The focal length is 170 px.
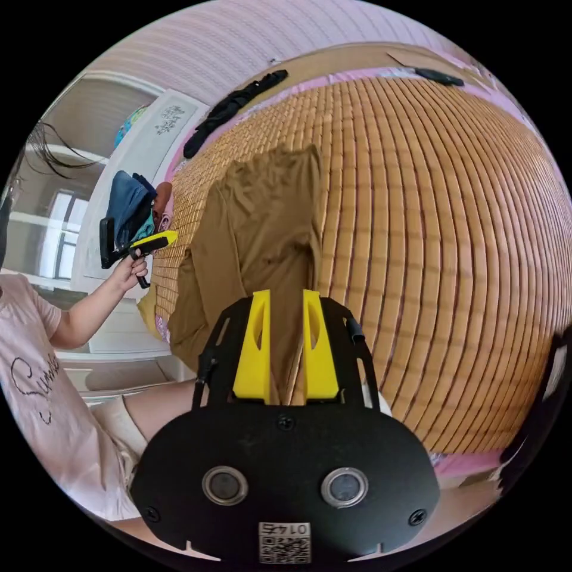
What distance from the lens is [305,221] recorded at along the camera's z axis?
0.251 metres

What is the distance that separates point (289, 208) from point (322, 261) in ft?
0.392

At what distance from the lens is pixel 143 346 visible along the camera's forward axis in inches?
48.04

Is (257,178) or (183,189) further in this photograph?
(183,189)

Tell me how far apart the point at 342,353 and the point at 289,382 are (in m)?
0.195

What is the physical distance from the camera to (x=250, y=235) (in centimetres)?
31.7

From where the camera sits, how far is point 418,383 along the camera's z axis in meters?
0.145

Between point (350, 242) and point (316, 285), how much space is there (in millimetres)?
76

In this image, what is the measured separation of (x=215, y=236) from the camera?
383 millimetres

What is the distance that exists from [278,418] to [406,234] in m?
0.232

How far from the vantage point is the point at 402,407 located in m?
0.149

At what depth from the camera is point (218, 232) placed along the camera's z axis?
38.0 centimetres

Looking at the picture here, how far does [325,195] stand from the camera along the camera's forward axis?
9.53 inches

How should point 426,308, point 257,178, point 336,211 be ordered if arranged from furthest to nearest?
1. point 257,178
2. point 336,211
3. point 426,308

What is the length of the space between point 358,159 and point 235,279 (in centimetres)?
31.3

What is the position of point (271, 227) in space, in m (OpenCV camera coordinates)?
(-0.024, -0.113, 0.288)

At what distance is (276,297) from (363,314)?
13.3 cm

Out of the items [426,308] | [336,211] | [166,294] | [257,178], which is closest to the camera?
[426,308]

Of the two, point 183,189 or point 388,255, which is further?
point 183,189

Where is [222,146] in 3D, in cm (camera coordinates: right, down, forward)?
(-24.8, -56.8, 48.6)

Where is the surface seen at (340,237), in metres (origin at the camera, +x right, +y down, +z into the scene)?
(0.078, -0.075, 0.222)

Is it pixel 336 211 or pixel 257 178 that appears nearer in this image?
pixel 336 211

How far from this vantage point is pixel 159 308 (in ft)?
1.904
